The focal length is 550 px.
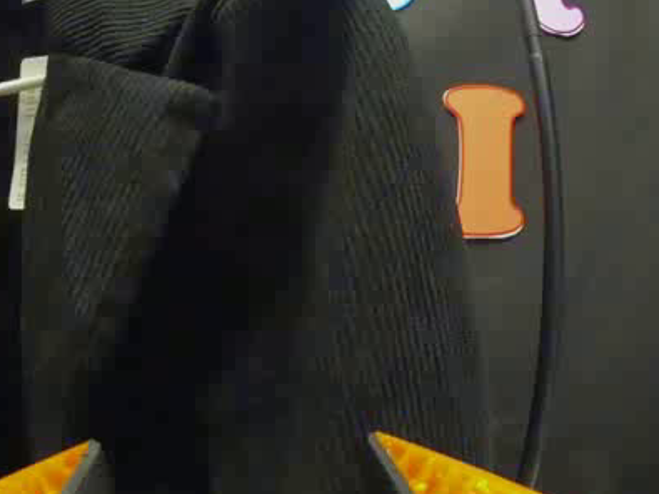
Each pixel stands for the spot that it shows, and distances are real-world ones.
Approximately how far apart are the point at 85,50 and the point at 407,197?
0.138 meters

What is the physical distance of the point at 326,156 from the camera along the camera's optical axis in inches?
7.16

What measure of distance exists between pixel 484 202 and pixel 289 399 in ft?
2.910

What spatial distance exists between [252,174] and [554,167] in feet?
1.021

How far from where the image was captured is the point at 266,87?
17.9cm

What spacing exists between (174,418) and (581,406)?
113.3 cm

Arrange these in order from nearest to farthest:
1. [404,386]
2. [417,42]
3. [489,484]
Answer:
[489,484] → [404,386] → [417,42]

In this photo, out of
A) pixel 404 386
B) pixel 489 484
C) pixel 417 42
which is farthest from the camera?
pixel 417 42

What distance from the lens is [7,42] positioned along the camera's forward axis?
0.846 ft

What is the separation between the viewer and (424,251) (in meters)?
0.176

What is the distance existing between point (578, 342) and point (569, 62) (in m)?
0.669

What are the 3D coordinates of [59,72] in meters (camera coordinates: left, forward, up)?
(0.105, 0.179, 0.077)

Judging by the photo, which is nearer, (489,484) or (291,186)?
(489,484)

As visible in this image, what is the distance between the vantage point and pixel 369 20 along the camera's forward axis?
0.598ft

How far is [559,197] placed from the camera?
407mm

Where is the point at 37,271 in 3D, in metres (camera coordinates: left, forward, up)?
(0.110, 0.182, -0.013)

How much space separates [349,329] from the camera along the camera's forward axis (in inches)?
7.01

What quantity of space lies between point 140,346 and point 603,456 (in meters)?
1.311

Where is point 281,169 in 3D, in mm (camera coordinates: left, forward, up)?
(17, 184, 31)

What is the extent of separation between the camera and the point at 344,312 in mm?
179

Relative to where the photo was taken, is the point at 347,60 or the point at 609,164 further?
the point at 609,164

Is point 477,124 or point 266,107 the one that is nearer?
point 266,107

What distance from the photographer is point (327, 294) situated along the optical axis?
0.182m
